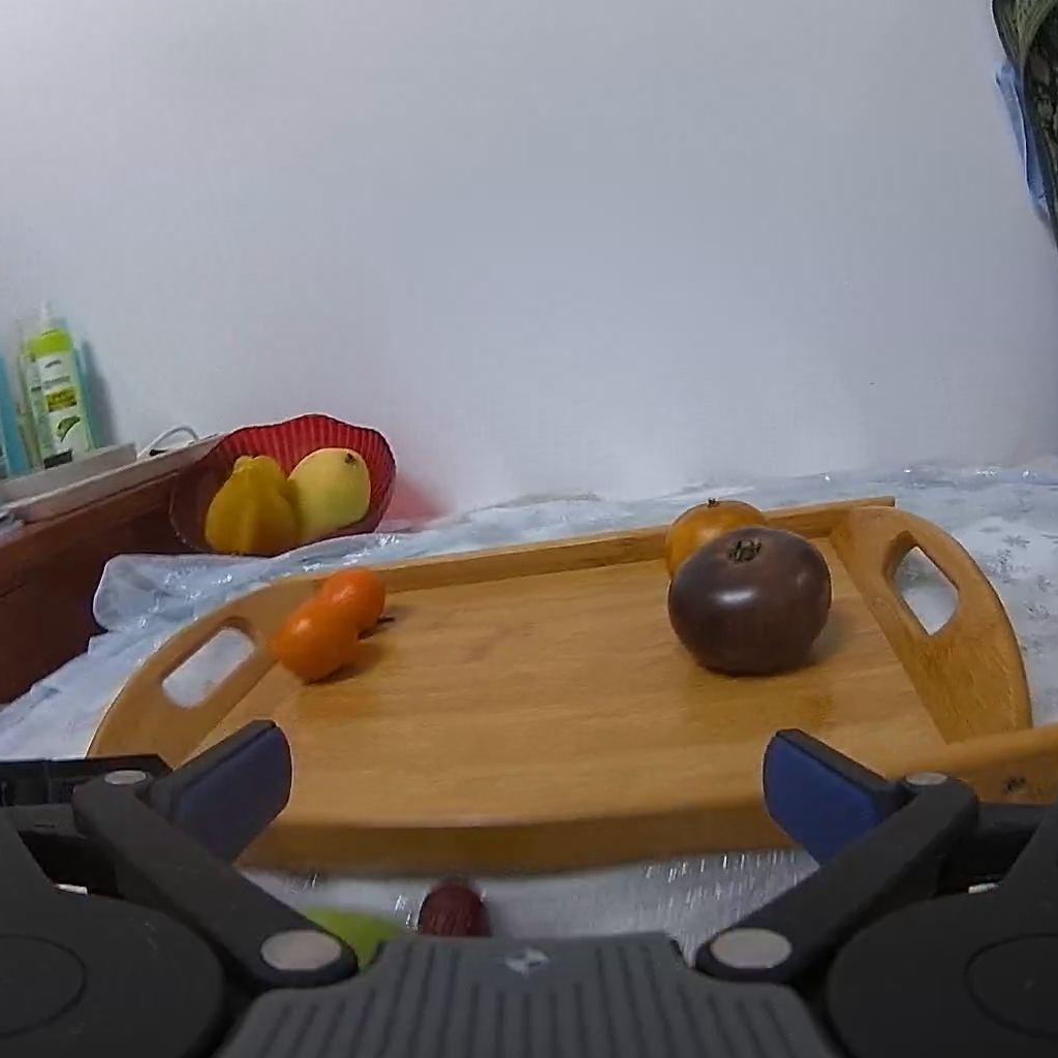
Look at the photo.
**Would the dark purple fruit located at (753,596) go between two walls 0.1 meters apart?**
yes

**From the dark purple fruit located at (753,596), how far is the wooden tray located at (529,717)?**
0.097 meters

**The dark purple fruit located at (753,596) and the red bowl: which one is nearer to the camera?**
the dark purple fruit

